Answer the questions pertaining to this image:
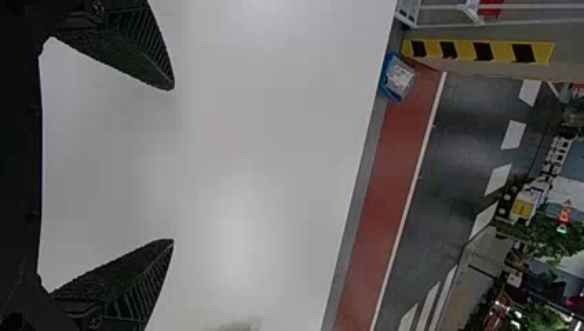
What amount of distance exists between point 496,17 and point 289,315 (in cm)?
181.2

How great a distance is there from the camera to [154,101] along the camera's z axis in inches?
9.12

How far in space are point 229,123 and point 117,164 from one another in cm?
10.2

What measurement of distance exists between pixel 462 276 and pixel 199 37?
273.67 inches

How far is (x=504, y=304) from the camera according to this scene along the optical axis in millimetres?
9228

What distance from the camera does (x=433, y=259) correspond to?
4.214 metres

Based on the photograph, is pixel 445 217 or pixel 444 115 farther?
pixel 445 217

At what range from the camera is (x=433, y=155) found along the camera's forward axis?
9.950 ft

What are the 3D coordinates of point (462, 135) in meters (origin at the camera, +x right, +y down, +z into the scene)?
(2.029, -0.339, 3.539)

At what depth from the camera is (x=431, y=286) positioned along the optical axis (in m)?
4.554

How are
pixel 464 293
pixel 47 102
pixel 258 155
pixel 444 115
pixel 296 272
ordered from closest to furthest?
1. pixel 47 102
2. pixel 258 155
3. pixel 296 272
4. pixel 444 115
5. pixel 464 293

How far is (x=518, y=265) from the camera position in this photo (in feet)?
29.112

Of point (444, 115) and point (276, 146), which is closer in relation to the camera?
point (276, 146)

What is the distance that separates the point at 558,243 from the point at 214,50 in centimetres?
931.5

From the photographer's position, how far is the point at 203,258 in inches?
12.26

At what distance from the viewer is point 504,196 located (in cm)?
740.9

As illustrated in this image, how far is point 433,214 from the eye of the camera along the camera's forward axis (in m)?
3.593

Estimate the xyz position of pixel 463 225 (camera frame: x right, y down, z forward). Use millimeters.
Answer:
(2904, 1038, 5022)

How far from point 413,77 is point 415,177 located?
45.04 inches

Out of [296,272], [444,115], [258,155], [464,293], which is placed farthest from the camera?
[464,293]

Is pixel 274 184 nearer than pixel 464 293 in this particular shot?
Yes

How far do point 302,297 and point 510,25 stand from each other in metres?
1.858

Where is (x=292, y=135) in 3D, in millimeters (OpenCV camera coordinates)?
(1, -33, 350)
